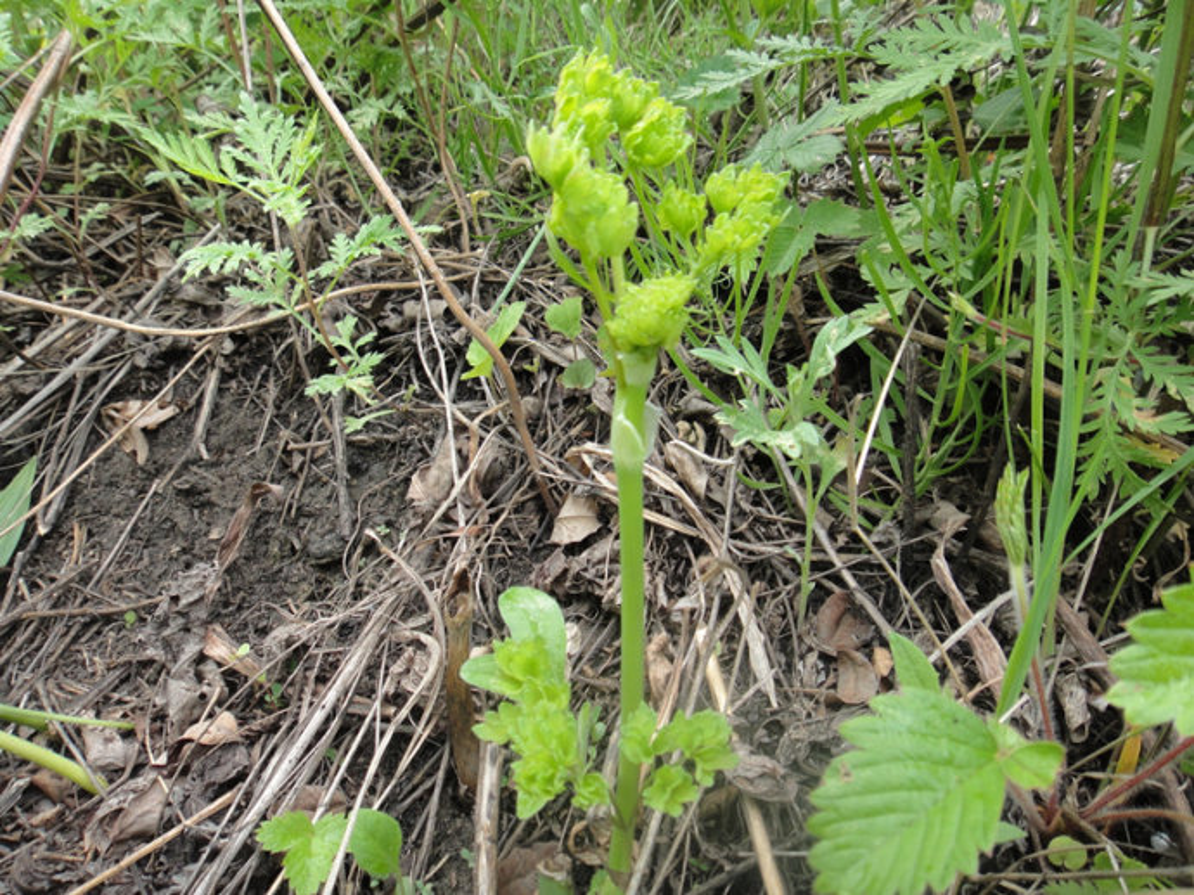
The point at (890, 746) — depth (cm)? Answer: 23.5
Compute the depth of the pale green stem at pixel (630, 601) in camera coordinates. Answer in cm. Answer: 26.6
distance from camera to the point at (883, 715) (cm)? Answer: 24.0
